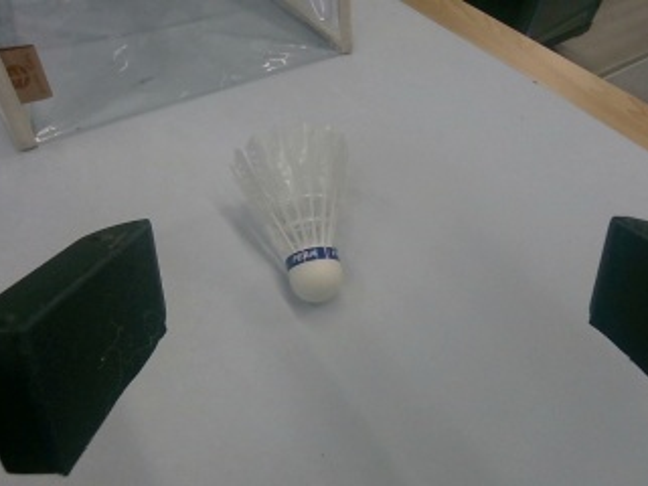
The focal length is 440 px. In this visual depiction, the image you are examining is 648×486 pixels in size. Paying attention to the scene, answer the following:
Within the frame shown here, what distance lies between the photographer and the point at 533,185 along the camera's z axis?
0.275 m

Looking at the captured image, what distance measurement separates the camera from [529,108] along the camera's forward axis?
0.327 metres

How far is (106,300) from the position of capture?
0.233ft

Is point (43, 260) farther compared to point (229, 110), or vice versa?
point (229, 110)

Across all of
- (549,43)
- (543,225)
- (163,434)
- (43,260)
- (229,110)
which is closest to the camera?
(163,434)

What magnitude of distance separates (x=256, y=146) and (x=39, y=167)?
5.83 inches

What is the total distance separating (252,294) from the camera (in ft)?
0.716

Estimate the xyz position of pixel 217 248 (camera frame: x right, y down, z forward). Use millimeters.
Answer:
(-56, 3, 235)

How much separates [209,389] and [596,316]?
0.504ft

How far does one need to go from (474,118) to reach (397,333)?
18.8 cm

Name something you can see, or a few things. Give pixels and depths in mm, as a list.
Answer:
- shuttlecock (300, 215): 208 mm

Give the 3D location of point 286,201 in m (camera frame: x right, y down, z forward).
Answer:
(-0.017, -0.020, 0.209)

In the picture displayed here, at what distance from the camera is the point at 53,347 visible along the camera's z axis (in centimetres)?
6.1

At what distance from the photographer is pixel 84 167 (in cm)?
26.9

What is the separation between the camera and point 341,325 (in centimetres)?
20.9

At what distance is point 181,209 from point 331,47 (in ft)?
0.663

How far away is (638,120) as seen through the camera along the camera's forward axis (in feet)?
1.150

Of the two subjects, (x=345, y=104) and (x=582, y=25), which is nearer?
(x=345, y=104)
